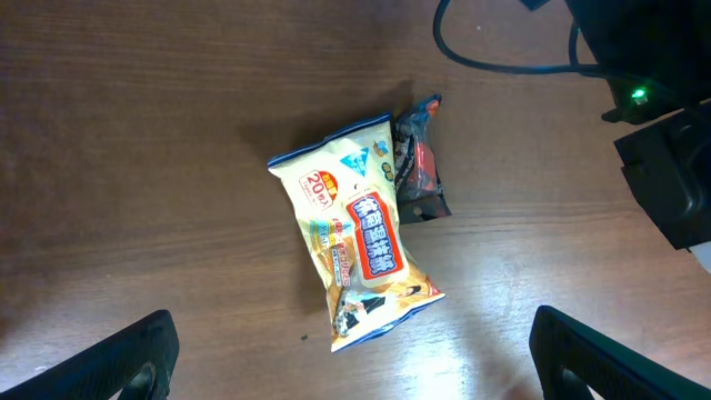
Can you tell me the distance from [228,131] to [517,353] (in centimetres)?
45.9

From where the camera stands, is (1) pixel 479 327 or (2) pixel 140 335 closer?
(2) pixel 140 335

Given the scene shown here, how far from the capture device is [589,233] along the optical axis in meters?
0.489

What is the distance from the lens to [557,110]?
17.73 inches

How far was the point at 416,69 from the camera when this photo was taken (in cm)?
39.6

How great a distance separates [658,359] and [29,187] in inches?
33.04

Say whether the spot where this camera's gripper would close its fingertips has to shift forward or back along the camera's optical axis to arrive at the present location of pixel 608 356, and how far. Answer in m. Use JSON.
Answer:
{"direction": "back", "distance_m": 0.027}

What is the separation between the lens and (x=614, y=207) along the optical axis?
49.5 cm

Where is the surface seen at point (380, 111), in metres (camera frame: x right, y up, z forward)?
(0.026, 0.097, 0.392)

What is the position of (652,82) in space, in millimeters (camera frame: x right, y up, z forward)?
(177, 71, 214)

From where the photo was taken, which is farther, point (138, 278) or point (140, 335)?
point (138, 278)

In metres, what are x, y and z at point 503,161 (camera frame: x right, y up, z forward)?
(0.180, 0.048, 0.440)

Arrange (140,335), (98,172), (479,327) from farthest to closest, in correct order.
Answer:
(479,327)
(98,172)
(140,335)

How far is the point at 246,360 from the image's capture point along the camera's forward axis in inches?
15.34

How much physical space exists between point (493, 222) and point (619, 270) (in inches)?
8.99

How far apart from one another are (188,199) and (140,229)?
0.053 m

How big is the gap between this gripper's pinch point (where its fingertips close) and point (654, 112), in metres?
0.247

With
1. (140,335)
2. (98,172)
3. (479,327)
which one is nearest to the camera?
(140,335)

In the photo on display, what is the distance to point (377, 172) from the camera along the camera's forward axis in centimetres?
35.5

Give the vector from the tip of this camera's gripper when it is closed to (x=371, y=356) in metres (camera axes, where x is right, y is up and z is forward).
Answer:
(0.018, -0.151, 0.333)

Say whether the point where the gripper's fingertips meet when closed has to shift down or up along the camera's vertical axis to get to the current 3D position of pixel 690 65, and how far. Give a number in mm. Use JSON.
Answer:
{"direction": "up", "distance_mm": 110}

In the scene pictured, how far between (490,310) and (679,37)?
13.84 inches

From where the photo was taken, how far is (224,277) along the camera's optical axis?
373mm

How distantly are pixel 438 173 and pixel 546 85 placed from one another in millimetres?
179

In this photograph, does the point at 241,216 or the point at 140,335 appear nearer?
the point at 140,335

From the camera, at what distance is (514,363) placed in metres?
0.485

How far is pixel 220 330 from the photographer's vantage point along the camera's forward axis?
378mm
